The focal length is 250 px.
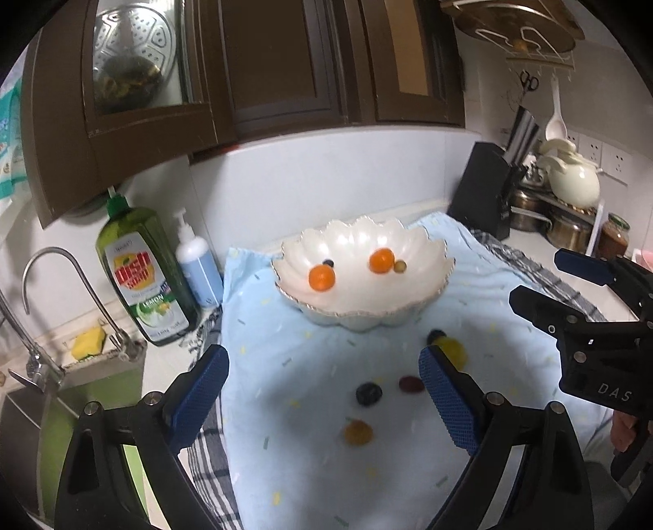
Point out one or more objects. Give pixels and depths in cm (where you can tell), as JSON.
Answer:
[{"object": "sink tap", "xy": [84, 280]}, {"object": "green dish soap bottle", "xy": [141, 277], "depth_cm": 28.8}, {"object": "white pump bottle", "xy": [198, 267], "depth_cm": 36.3}, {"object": "light blue cloth", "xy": [294, 367], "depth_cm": 29.8}, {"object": "red grape", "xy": [410, 383], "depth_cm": 25.2}, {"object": "small orange fruit", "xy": [357, 433], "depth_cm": 21.2}]

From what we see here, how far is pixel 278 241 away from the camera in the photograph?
0.48 m

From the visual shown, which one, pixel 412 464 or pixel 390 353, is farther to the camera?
pixel 390 353

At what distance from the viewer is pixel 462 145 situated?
55.3 cm

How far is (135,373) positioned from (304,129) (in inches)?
22.78

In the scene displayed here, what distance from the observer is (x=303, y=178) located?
44.1 centimetres

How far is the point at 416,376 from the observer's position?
0.27 metres

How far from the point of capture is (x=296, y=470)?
0.19 m

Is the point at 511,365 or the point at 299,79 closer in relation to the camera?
the point at 511,365

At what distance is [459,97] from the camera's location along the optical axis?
538 millimetres

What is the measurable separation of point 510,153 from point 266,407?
612 mm

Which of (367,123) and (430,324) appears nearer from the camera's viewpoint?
(430,324)

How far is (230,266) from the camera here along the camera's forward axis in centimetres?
43.2

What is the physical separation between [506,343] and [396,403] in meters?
0.18

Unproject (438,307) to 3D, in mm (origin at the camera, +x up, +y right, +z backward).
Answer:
(-46, 176, -356)

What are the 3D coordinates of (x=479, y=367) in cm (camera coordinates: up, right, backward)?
(-11.4, 19.6, -25.6)

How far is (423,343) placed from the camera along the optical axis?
0.31m

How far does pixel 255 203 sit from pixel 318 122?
271 millimetres
